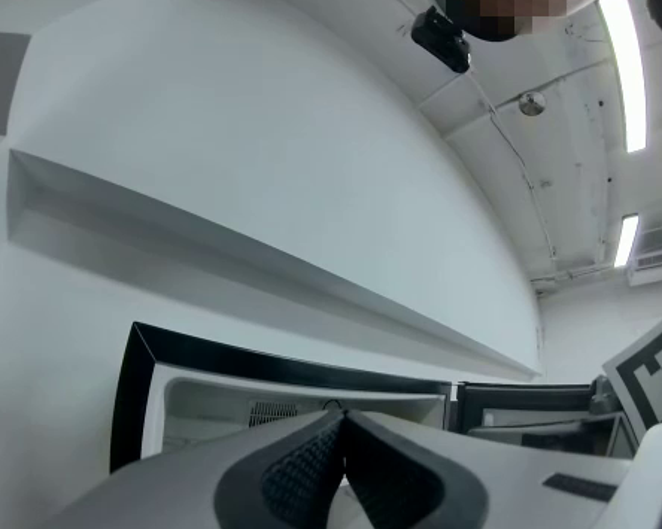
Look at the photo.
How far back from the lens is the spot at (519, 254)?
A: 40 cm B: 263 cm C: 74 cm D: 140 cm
B
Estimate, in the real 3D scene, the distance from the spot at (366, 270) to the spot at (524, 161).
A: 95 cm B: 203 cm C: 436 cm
B
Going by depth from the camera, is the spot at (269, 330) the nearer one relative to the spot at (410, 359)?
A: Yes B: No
A
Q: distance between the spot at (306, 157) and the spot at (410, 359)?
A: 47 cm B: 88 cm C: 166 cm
B
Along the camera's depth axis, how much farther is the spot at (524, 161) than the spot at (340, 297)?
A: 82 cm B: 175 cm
A
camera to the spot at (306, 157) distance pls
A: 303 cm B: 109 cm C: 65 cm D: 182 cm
C
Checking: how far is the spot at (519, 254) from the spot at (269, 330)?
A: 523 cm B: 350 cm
B
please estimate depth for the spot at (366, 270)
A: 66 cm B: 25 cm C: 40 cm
A
